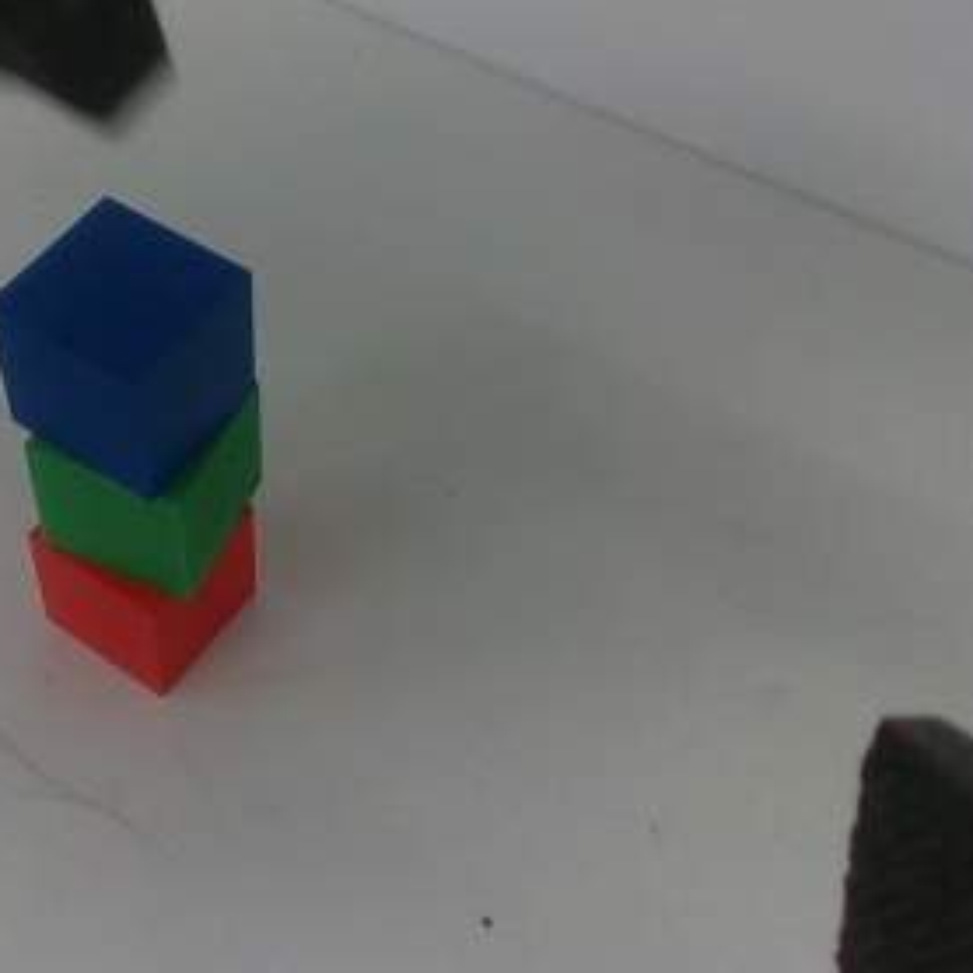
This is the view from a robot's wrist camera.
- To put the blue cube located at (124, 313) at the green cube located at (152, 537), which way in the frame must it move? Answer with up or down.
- Down
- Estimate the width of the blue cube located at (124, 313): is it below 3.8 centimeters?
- No
